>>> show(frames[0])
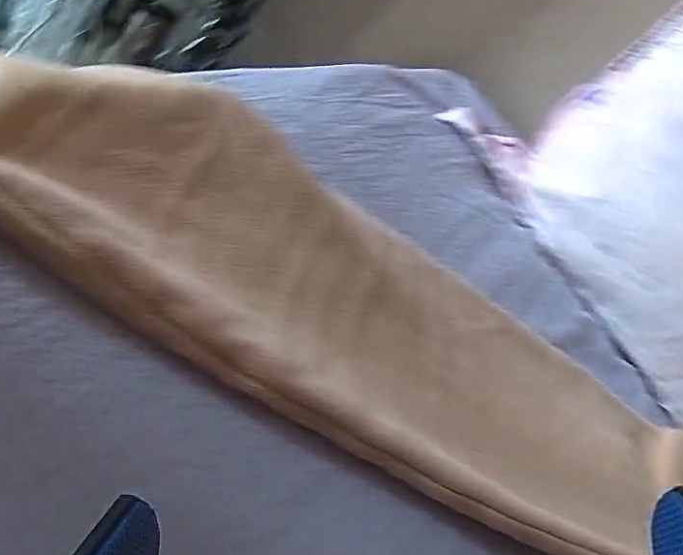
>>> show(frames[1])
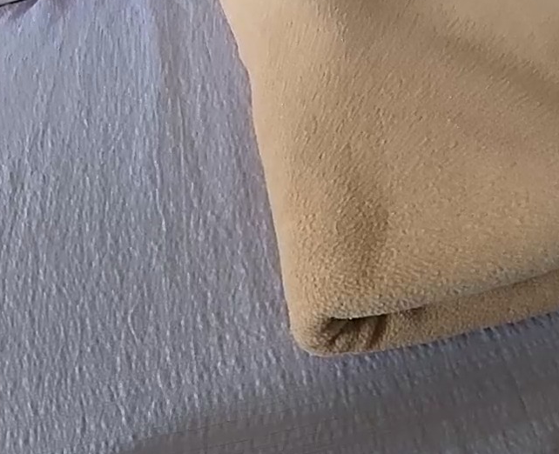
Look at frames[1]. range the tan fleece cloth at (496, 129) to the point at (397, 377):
68 millimetres
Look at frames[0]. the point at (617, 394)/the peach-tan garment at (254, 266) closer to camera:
The peach-tan garment at (254, 266)
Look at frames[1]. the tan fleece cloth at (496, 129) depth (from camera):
128 millimetres
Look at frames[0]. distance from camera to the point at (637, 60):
340 millimetres
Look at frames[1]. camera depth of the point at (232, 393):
125 millimetres
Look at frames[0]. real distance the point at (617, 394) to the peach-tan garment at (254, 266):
251 millimetres
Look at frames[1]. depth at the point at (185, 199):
169 millimetres
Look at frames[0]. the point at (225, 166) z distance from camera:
213 millimetres
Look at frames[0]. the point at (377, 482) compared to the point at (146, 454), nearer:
The point at (146, 454)
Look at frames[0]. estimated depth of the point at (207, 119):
216 millimetres
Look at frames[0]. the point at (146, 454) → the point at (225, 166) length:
108 millimetres
